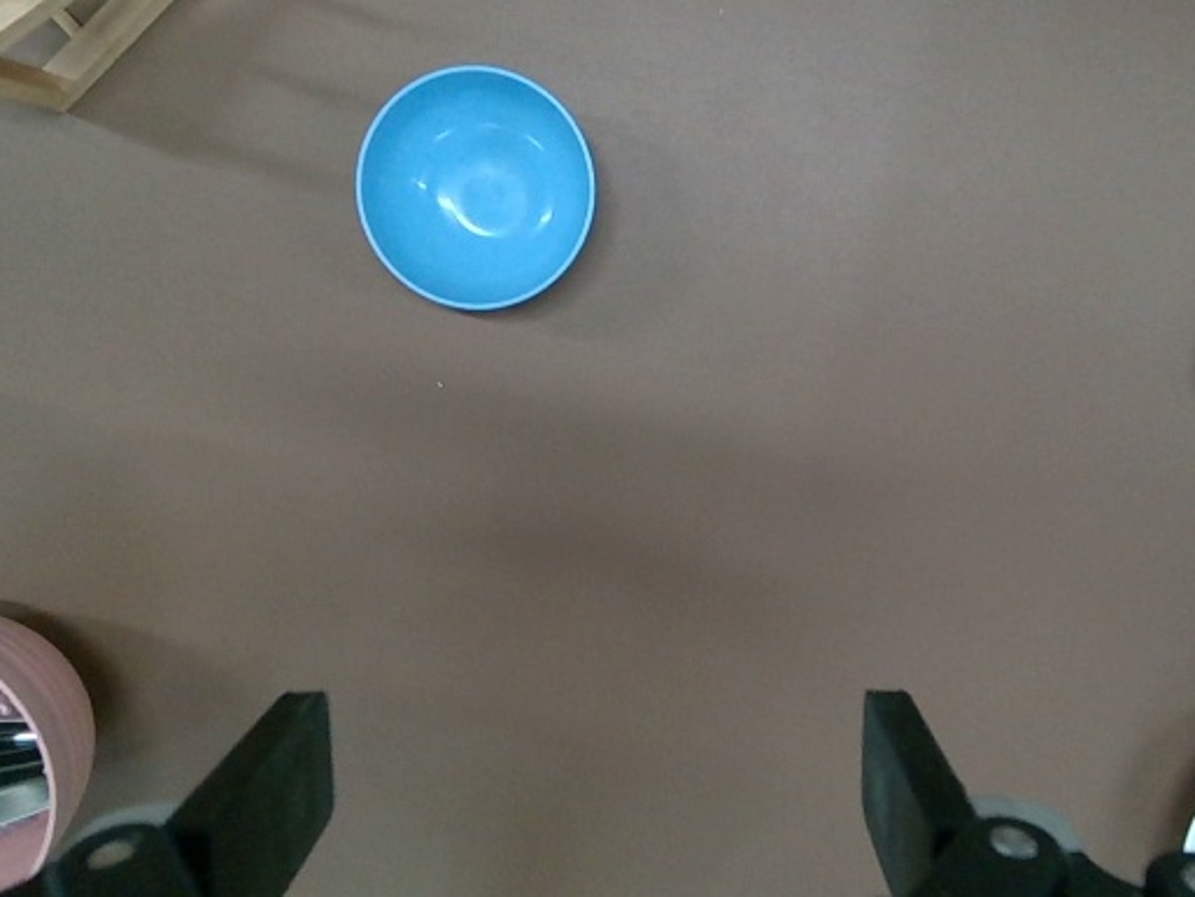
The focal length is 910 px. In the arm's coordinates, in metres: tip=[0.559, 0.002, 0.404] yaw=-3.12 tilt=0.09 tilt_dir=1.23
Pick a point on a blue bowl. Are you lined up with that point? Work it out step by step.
Blue bowl: pixel (476, 166)
Going straight down, the gripper lands at: (660, 359)
Offset right in the image ≈ -0.107 m
Offset up in the image ≈ 0.119 m
Image right, in the arm's axes = (cos(yaw), sin(yaw)) = (cos(-3.12), sin(-3.12)) = (-1.000, -0.022)
Image up, in the arm's axes = (-sin(yaw), cos(yaw)) = (0.022, -1.000)
Move = offset right × image right + offset up × image up = -0.107 × (-1.000, -0.022) + 0.119 × (0.022, -1.000) = (0.110, -0.117) m
Target = tip + move = (0.559, 0.002) + (0.110, -0.117) = (0.669, -0.115) m
Distance to move = √(0.110² + (-0.117)²) = 0.161 m
Lined up (within 0.02 m)? 0.161 ≥ 0.02, so no
